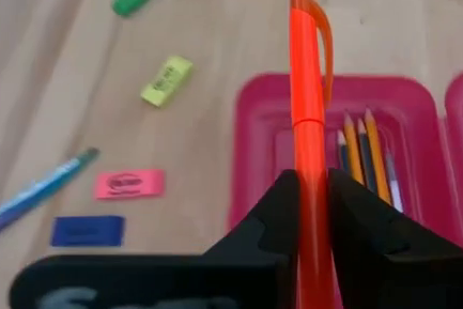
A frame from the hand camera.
[INFO] the blue eraser near column 78, row 230 len: 5 centimetres
[INFO] the blue eraser near column 78, row 230 width estimate: 2 centimetres
[INFO] the orange pen near column 307, row 15 depth value: 14 centimetres
[INFO] the pink eraser near column 133, row 184 camera distance: 26 centimetres
[INFO] the blue eraser near column 78, row 230 → the orange pen near column 307, row 15 length: 22 centimetres
